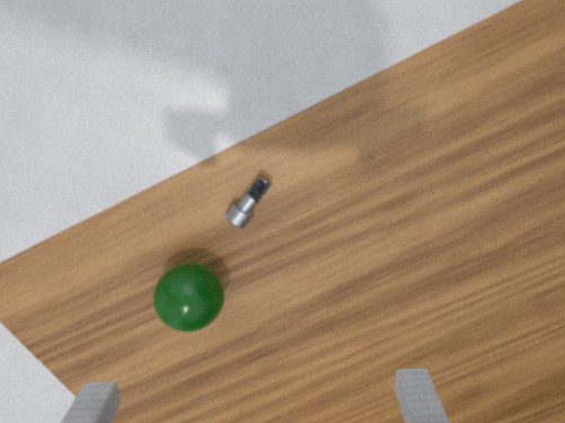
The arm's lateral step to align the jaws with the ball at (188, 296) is 2 in left.
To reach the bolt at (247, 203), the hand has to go left.
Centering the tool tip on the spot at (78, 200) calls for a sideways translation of 5 in left.
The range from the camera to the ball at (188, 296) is 10 in.
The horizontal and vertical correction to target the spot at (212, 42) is 1 in left and 3 in up.
